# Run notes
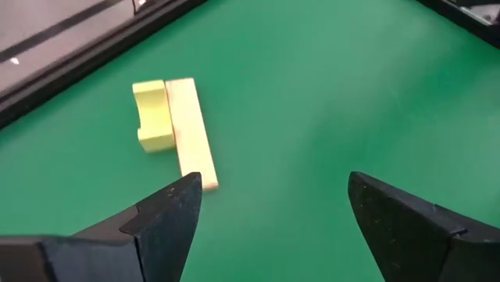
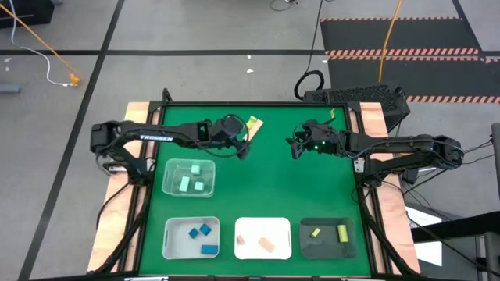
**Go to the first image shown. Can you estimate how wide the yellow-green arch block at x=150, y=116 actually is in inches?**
1.1in

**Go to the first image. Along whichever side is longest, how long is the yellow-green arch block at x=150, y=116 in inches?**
2.6in

